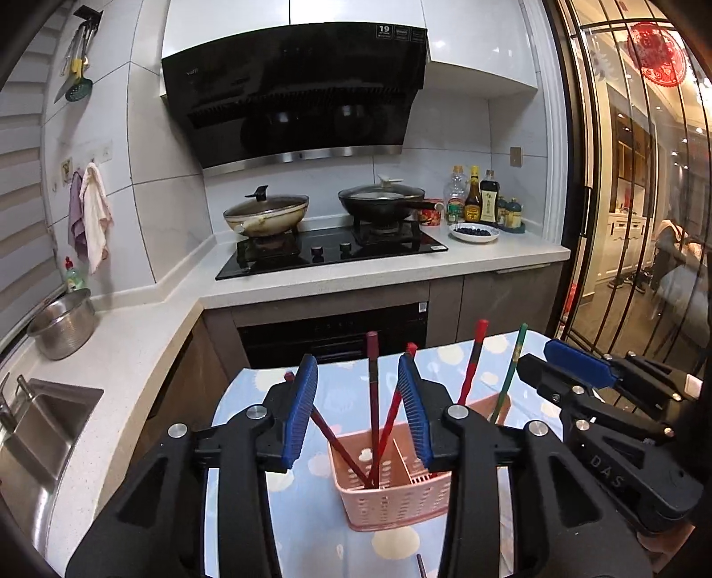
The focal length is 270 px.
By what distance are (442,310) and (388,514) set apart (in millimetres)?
726

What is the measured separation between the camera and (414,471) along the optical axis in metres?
0.27

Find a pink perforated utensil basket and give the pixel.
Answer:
(392, 494)

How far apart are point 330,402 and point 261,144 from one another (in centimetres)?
102.2

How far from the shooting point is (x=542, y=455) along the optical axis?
5.3cm

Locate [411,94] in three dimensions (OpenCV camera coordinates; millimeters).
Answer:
(206, -730, 824)

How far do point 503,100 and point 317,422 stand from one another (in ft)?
4.96

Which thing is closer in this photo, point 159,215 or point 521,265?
point 159,215

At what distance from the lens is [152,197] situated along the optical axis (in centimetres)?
64.2

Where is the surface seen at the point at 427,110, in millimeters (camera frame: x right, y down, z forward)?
(346, -868, 1099)

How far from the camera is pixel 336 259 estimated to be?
0.85 metres

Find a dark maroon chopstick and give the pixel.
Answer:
[373,400]

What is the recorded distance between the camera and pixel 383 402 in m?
0.42

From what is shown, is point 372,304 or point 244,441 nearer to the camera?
point 244,441

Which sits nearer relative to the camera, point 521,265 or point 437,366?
point 437,366

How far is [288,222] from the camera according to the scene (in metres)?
0.89

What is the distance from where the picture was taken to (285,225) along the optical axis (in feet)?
2.94

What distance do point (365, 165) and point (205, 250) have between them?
80.8cm

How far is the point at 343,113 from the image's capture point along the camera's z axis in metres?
0.93
